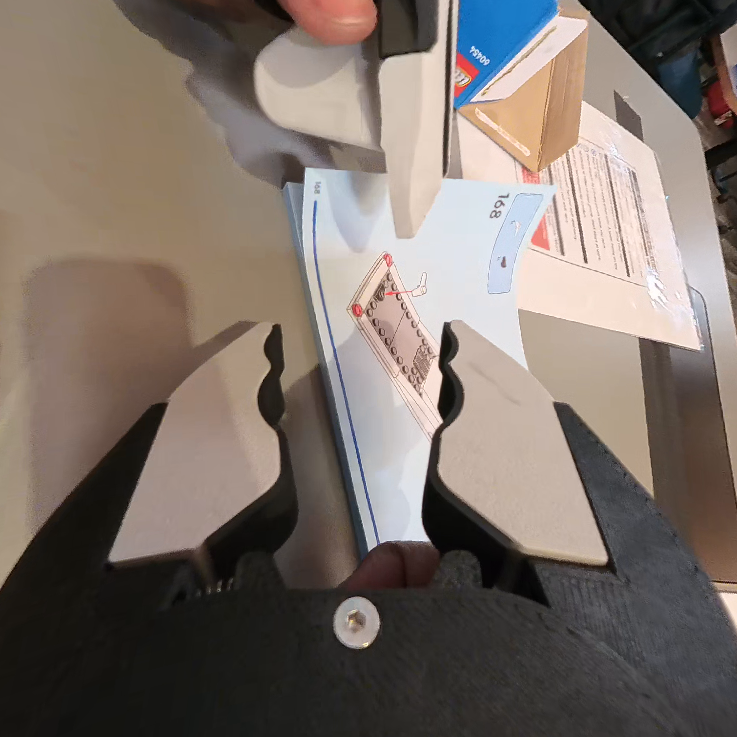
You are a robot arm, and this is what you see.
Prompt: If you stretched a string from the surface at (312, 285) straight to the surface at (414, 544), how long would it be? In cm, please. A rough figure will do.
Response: 11 centimeters.

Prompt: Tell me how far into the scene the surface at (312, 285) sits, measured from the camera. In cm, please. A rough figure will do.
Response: 17 centimeters.

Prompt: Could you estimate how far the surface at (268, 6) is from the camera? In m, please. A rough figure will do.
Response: 0.11 meters.

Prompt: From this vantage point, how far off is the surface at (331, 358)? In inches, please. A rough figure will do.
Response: 7 inches.

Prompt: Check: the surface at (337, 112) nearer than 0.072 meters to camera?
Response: No.

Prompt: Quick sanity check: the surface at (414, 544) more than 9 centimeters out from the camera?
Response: Yes.

